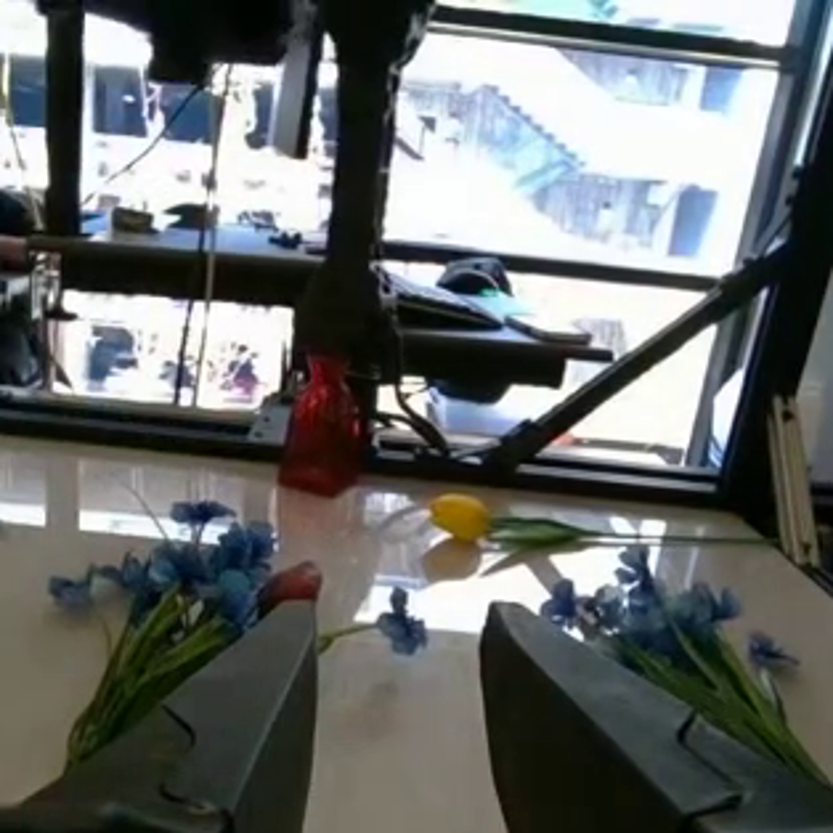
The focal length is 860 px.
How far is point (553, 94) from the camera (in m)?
3.254
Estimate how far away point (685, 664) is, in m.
0.437
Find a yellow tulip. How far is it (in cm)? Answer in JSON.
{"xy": [457, 513], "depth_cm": 63.6}
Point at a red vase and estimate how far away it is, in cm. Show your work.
Location: (322, 449)
Edge pixels: (291, 417), (358, 433)
Size in the image = sqrt((358 - 291)^2 + (433 - 417)^2) = 69 px
Actual size ≈ 5.7 cm
Distance from the camera = focal length * actual size / size in the image = 860 * 5.7 / 69 = 71.0 cm
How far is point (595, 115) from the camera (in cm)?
326.2
